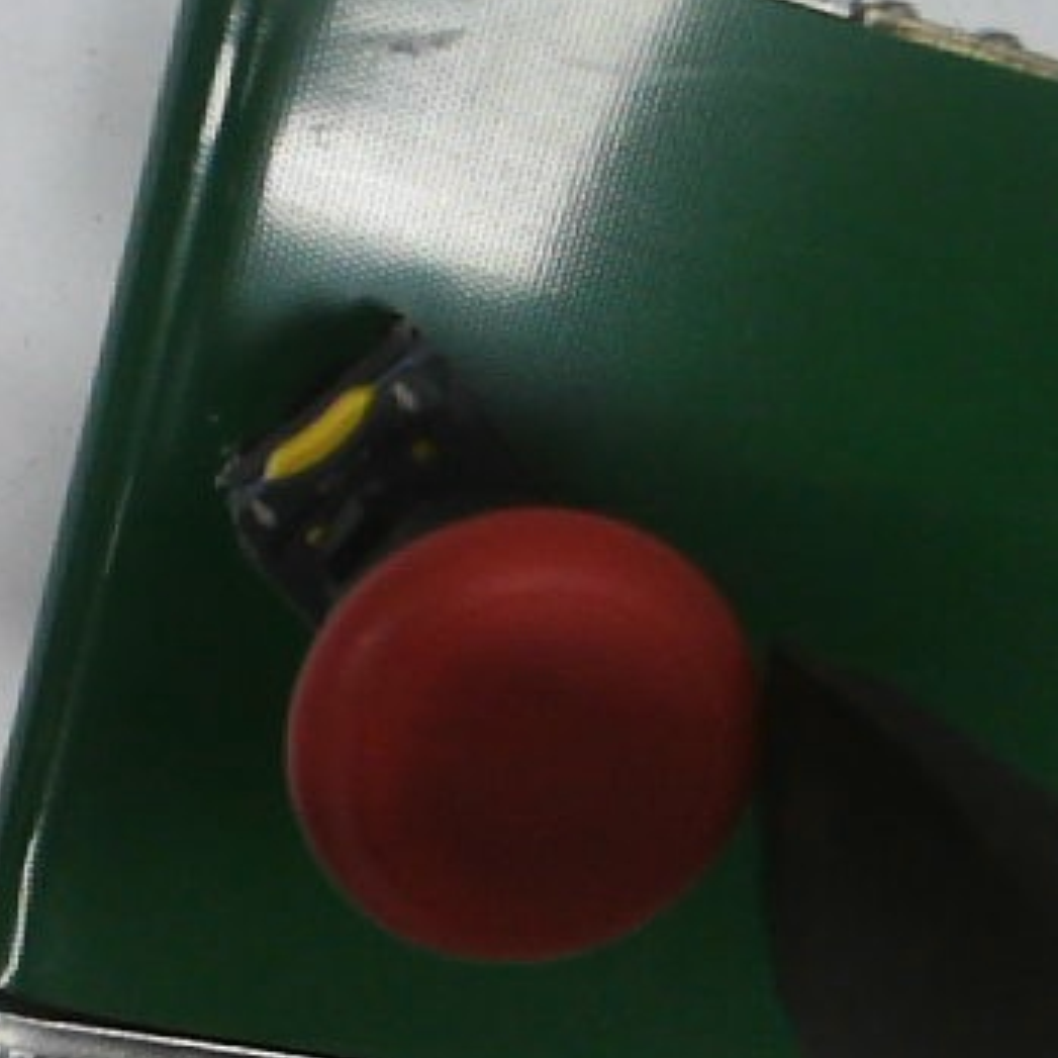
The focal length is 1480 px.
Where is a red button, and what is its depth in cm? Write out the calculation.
Pixel: (522, 710)
Endpoints: (289, 735), (753, 735)
Size in the image = 753 - 289 = 464 px
Physical size ≈ 3.7 cm
Depth = focal length * physical size / size in the image = 1480 * 3.7 / 464 = 11.8 cm
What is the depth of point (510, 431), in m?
0.19
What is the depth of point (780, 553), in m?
0.20
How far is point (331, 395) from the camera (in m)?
0.18
